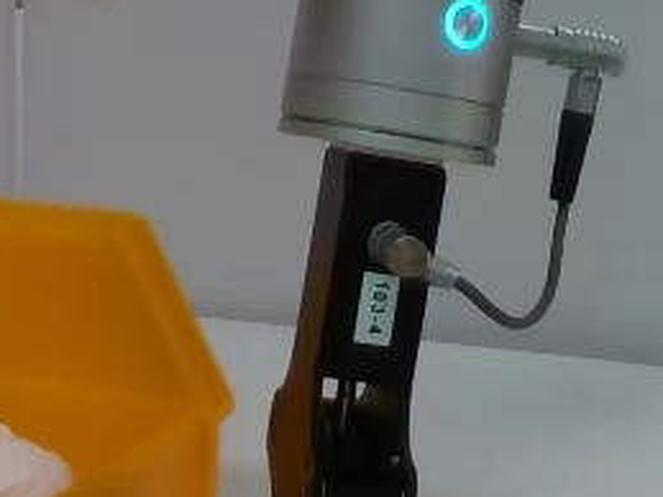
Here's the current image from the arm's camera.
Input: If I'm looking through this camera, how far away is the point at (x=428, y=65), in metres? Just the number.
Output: 0.349
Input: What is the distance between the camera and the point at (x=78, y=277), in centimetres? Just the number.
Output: 51.6
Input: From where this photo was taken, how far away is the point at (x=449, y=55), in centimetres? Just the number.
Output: 35.0
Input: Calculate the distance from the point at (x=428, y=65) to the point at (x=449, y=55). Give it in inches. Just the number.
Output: 0.2
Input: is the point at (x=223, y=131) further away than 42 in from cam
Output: No.
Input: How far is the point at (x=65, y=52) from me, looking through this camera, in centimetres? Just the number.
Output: 86.5
